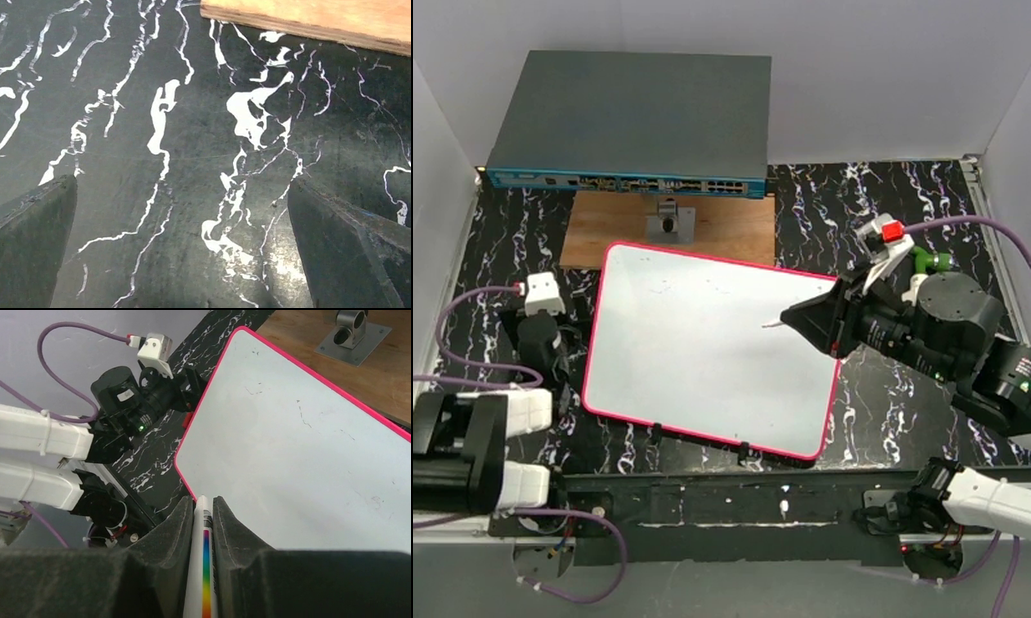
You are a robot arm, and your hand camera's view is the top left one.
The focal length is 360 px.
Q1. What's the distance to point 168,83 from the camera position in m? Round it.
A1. 0.23 meters.

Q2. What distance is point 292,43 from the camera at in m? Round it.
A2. 0.24 meters.

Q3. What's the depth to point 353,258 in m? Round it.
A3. 0.10 meters.

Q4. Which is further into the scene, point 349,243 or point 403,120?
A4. Point 403,120.

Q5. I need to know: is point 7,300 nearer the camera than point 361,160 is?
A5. Yes.

